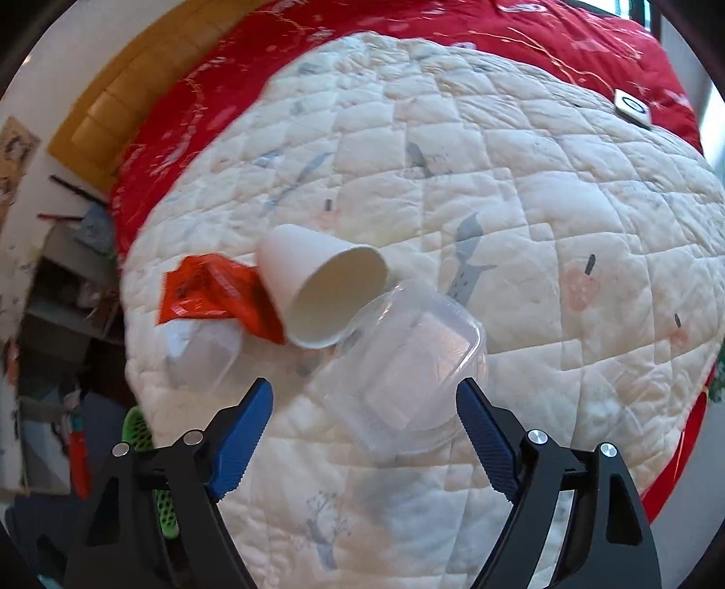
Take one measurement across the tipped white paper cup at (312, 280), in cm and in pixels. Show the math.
Actual size ≈ 7.4 cm
Endpoints: (270, 299), (379, 253)
Apparent size = sqrt((379 - 270)^2 + (299 - 253)^2) = 118 px
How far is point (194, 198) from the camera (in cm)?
34.7
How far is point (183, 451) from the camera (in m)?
0.062
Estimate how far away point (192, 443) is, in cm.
6.5
